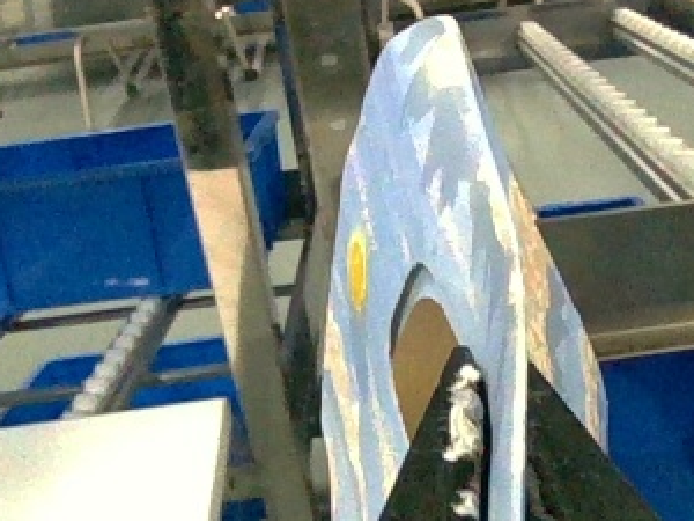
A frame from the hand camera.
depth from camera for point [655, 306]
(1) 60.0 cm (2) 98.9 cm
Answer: 1
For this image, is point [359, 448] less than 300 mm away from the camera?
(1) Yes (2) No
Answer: 1
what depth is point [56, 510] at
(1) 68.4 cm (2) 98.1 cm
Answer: 1
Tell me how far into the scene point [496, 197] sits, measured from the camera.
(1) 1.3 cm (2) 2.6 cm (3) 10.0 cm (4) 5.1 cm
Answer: 3
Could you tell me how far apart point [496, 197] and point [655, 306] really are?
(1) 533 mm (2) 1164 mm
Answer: 1
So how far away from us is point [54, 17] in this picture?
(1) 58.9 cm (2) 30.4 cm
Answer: 1
